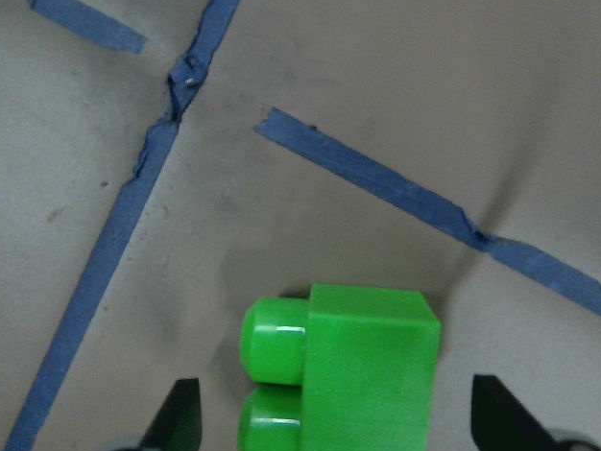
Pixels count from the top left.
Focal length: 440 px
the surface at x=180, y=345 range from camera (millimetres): 163
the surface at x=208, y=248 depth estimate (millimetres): 156
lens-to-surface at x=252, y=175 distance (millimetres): 151
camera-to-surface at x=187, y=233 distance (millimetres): 156
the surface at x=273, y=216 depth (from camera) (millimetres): 153
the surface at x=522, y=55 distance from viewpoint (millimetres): 139
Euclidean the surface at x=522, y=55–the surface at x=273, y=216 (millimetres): 95
